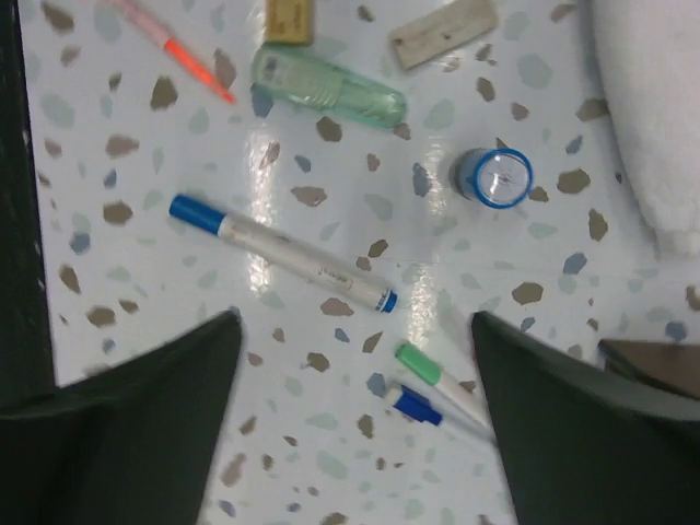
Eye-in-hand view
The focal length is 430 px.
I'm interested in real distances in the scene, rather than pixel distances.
distance the point at x=261, y=242 to the point at x=177, y=255:
2.2 inches
z offset the point at x=177, y=255 from the point at x=206, y=444:
6.0 inches
farther target (the point at x=650, y=339, the point at x=632, y=163):
The point at x=650, y=339
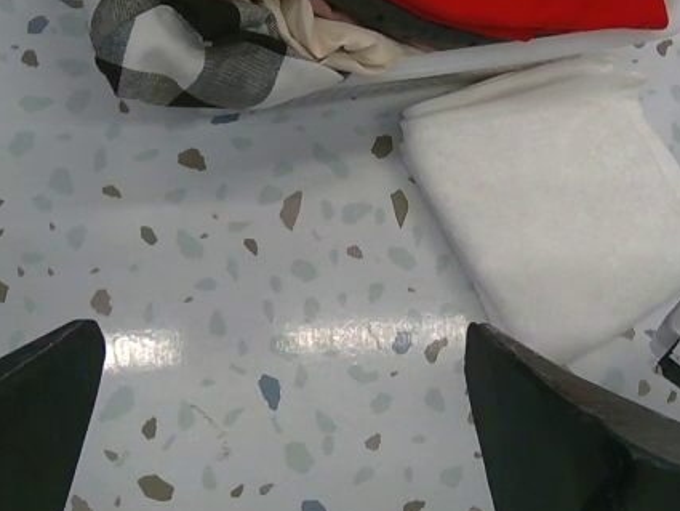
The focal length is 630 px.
distance the point at x=268, y=285 to the point at x=276, y=361:
1.9 inches
z offset the point at x=447, y=348 from the point at x=24, y=353:
11.6 inches
farther target (the point at x=210, y=24, the point at x=264, y=436):
The point at x=264, y=436
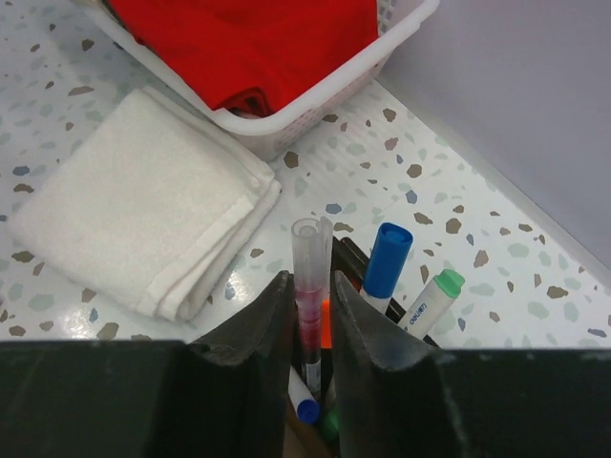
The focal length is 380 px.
distance the point at x=226, y=177 to the point at x=314, y=101:
4.2 inches
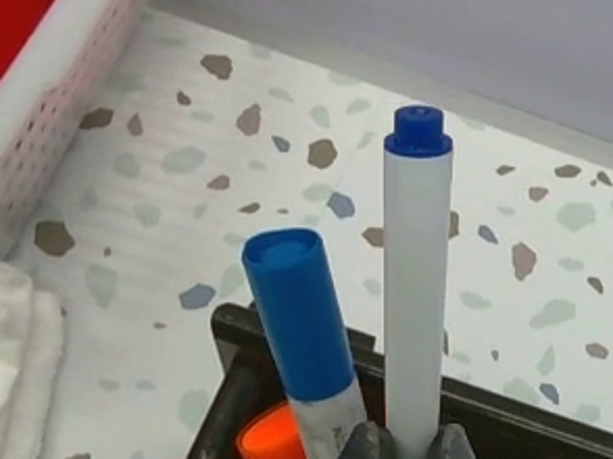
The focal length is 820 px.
distance the point at x=197, y=23 to the point at x=194, y=103:
2.2 inches
